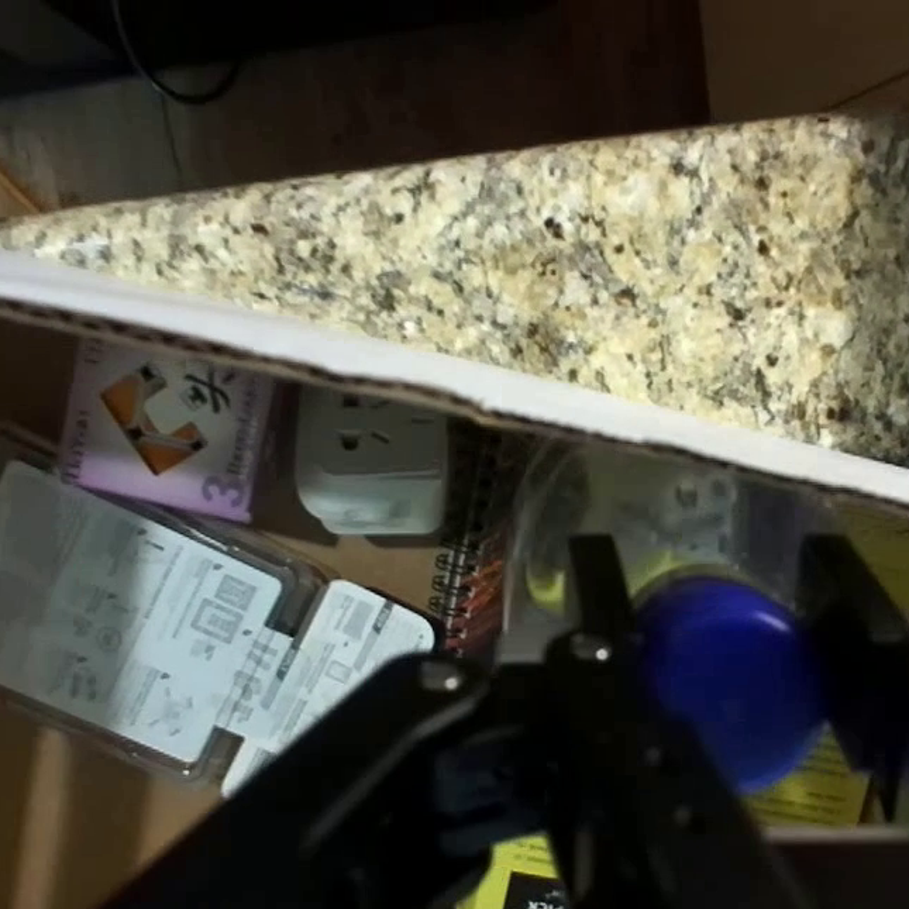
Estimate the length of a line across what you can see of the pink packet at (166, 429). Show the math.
Real size ≈ 6.0 cm
Edge pixels: (66, 408), (262, 451)
Apparent size = sqrt((262 - 66)^2 + (451 - 408)^2) = 201 px
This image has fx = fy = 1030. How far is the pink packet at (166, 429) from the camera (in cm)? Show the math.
Distance from the camera = focal length * real size / apparent size = 1030 * 6.0 / 201 = 30.7 cm
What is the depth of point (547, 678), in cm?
12.3
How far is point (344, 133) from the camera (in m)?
1.175
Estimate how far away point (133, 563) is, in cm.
37.1
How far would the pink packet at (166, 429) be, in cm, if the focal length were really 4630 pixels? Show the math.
Distance from the camera = focal length * real size / apparent size = 4630 * 6.0 / 201 = 138.2 cm
